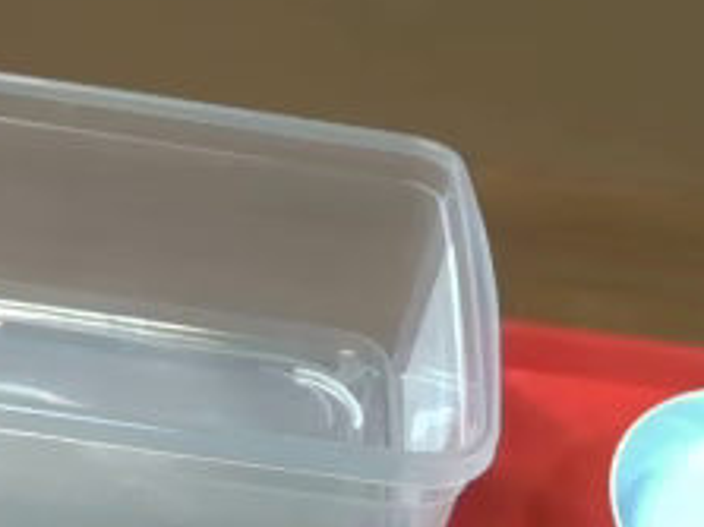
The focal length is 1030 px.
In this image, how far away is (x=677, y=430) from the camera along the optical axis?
0.395 metres

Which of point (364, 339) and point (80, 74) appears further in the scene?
point (80, 74)

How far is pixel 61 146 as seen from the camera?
383mm

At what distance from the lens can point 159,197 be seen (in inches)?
15.54

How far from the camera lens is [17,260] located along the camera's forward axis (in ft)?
1.356

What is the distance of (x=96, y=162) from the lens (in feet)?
1.267

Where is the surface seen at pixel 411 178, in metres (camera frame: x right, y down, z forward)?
(0.022, -0.031, 0.378)

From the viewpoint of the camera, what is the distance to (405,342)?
38.6 cm

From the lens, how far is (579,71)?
1.986 ft

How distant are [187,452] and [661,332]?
1.059ft

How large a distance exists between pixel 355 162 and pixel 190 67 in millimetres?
258

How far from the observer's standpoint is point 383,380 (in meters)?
0.408

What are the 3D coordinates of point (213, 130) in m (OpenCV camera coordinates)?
(-0.051, -0.049, 0.376)

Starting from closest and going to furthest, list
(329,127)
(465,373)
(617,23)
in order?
(465,373), (329,127), (617,23)

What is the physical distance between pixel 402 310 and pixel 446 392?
0.113m

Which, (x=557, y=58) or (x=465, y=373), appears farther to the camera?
(x=557, y=58)

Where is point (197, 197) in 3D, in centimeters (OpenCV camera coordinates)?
(-6.0, -2.5, 39.5)

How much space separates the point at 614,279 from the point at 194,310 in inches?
8.85

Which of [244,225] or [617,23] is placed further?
[617,23]

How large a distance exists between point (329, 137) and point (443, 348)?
104 mm

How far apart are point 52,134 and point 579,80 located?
13.42 inches

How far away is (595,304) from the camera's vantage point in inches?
19.75

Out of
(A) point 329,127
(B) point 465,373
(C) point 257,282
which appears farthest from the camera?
(C) point 257,282
